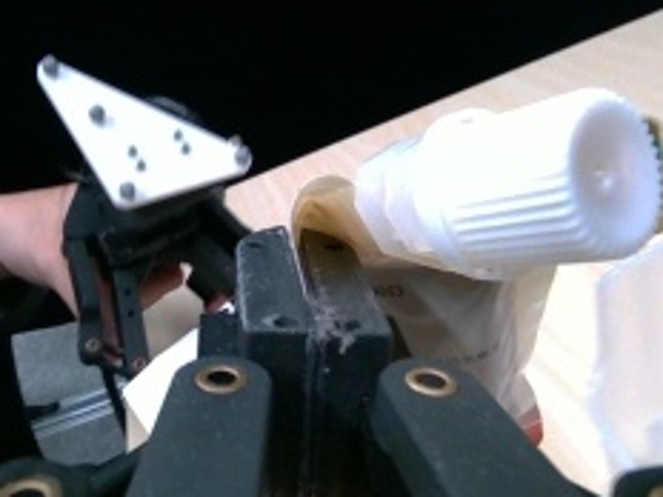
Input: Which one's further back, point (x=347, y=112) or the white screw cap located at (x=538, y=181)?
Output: Point (x=347, y=112)
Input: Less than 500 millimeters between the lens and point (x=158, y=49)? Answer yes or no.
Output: No
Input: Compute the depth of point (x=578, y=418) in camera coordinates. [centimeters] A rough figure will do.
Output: 29 centimeters
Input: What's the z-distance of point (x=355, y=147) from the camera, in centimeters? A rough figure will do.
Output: 55 centimeters
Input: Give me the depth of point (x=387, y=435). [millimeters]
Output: 70 millimeters
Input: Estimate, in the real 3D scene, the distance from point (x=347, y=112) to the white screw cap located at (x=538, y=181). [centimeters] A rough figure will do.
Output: 106 centimeters
